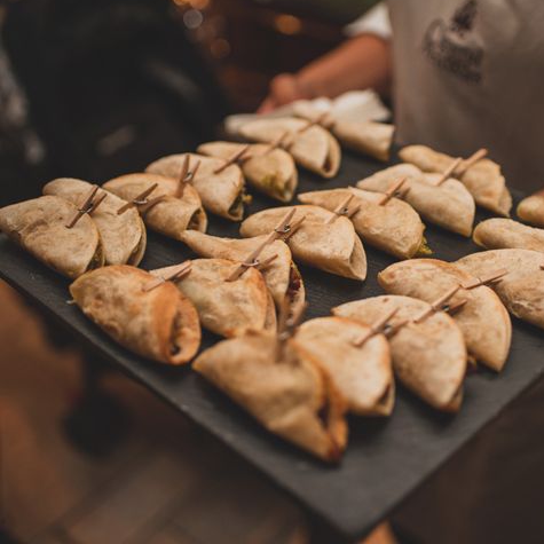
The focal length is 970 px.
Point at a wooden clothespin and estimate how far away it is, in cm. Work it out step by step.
Pixel: (381, 328)
Edge pixels: (354, 345), (407, 320)
Apparent span = sqrt((407 - 354)^2 + (345 - 320)^2) = 59 px
Actual span: about 3.6 cm
Depth = focal length * actual span / apparent span = 970 * 3.6 / 59 = 59.2 cm
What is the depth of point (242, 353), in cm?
56.6
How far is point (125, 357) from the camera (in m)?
0.588
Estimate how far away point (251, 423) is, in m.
0.558
